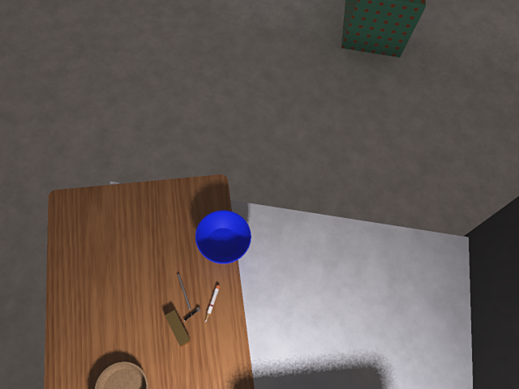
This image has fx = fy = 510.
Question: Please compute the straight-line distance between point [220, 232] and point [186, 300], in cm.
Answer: 18

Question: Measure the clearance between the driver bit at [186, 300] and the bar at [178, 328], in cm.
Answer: 3

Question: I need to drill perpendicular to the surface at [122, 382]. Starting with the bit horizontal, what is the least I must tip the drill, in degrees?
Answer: 90

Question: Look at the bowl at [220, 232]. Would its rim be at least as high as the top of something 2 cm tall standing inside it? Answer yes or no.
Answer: yes

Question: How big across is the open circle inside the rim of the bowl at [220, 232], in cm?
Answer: 12

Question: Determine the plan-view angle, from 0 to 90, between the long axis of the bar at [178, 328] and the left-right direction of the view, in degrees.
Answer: 60

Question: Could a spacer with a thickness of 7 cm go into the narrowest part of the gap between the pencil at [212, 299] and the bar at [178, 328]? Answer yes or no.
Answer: no

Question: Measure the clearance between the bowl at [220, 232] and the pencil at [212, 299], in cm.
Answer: 5

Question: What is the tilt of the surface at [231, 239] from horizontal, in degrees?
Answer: 0

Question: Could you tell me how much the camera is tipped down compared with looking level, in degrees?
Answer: 66

